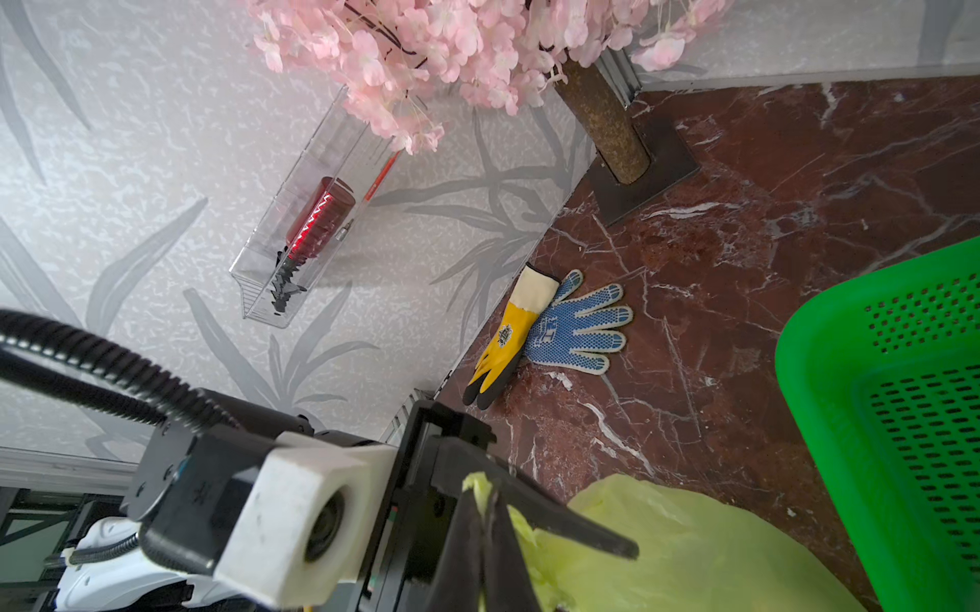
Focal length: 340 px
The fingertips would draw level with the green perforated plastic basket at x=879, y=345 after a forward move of 179 mm.
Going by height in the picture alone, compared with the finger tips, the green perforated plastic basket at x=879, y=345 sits higher.
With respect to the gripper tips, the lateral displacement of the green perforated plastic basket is 326 mm right.
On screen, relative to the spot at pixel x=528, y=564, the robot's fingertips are higher.
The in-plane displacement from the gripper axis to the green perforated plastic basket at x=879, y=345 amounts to 326 mm right and 63 mm down.
